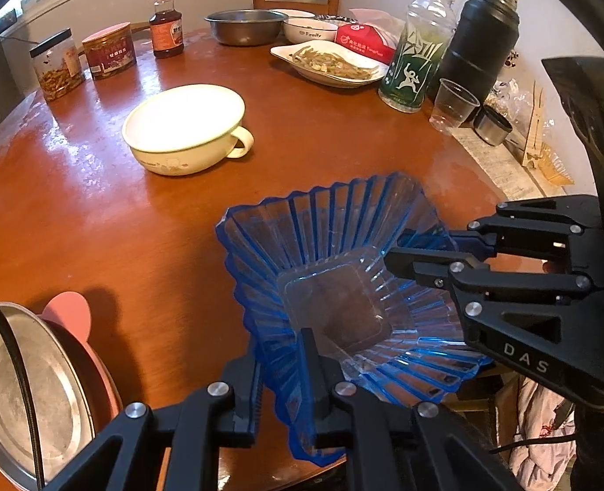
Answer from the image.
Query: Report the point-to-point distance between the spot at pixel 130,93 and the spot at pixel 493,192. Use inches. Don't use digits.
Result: Twenty-one inches.
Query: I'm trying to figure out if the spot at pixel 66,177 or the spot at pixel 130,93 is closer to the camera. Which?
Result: The spot at pixel 66,177.
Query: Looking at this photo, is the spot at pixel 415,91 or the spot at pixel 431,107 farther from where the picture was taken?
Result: The spot at pixel 431,107.
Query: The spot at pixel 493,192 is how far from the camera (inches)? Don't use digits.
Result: Twelve inches.
